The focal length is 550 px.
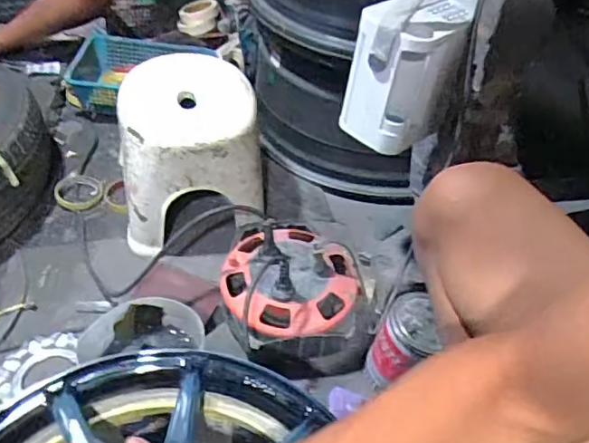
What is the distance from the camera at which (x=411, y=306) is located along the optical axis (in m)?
0.753

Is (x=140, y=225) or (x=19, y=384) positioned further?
(x=140, y=225)

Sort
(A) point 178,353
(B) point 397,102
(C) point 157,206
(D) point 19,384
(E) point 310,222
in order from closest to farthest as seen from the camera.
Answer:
(A) point 178,353, (B) point 397,102, (D) point 19,384, (C) point 157,206, (E) point 310,222

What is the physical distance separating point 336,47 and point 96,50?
1.942ft

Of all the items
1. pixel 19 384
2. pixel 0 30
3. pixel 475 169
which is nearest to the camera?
pixel 475 169

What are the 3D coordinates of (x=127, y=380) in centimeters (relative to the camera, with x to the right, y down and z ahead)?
(-17.8, 16.9, 57.8)

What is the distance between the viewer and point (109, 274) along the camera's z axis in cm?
88.3

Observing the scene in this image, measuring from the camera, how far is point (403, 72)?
632 millimetres

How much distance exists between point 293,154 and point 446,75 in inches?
18.55

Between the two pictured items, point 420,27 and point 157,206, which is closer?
point 420,27

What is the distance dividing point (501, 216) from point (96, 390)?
0.432 m

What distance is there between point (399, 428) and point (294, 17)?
70.7cm

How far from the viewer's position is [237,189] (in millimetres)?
871

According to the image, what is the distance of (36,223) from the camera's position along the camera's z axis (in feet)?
3.047

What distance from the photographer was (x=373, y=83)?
652 mm

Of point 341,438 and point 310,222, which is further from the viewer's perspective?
point 310,222

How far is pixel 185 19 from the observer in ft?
4.225

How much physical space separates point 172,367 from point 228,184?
35.0cm

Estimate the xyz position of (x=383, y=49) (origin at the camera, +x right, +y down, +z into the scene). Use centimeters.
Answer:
(9.8, -19.0, 61.4)

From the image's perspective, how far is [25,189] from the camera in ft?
2.931

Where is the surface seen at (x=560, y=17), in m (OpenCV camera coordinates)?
(0.313, -0.240, 0.663)

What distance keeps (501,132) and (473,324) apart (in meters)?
0.316

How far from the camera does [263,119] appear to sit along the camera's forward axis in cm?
109.8
